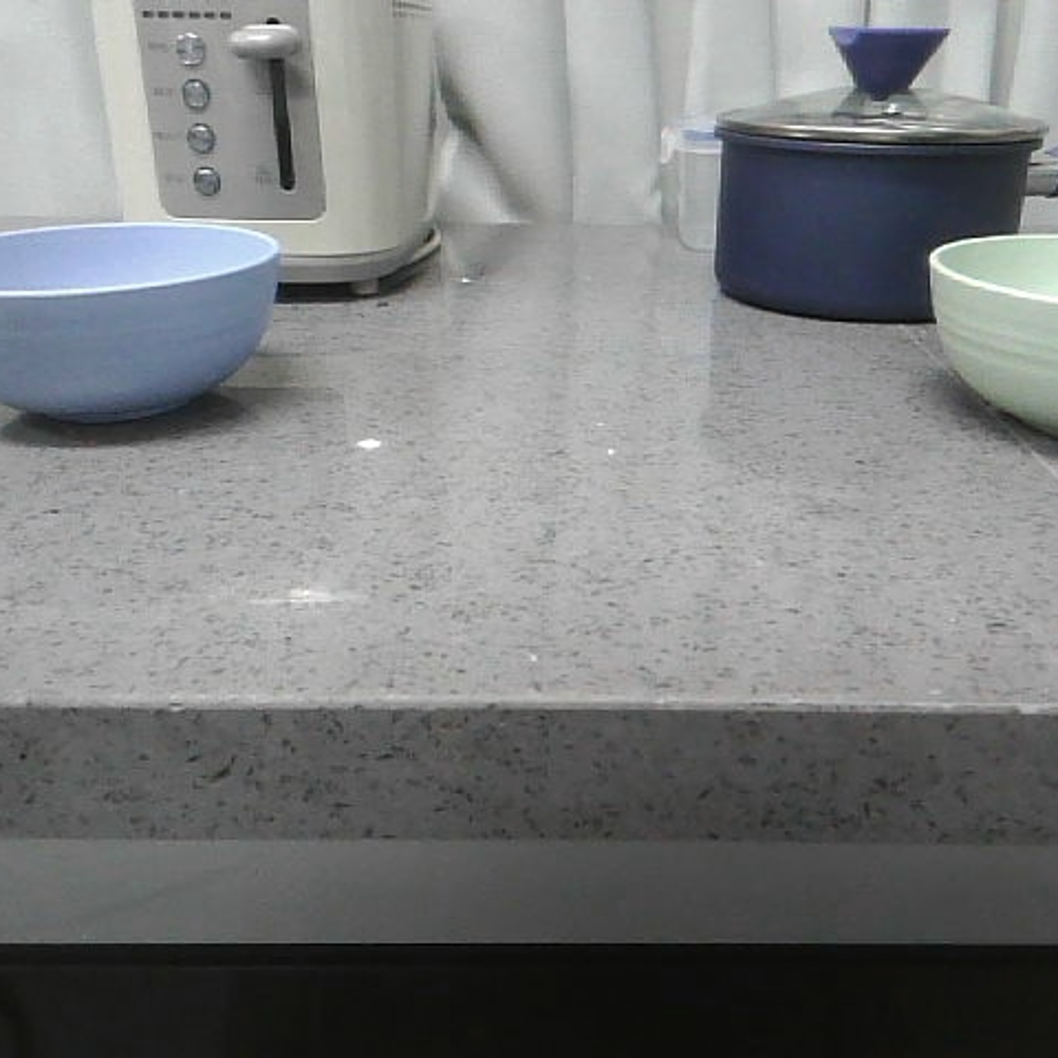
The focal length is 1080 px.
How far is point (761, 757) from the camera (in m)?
0.248
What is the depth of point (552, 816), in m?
0.255
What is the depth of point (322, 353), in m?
0.585
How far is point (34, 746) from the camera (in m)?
0.247
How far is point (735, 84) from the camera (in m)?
0.795
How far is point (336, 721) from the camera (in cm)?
24.4
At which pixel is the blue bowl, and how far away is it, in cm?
(58, 320), 35.6 cm
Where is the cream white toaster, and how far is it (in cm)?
(307, 126), 54.3 cm
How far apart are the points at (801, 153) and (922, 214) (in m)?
0.066
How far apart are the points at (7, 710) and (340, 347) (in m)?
0.369
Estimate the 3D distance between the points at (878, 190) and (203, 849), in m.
0.415
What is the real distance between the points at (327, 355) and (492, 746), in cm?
38.6
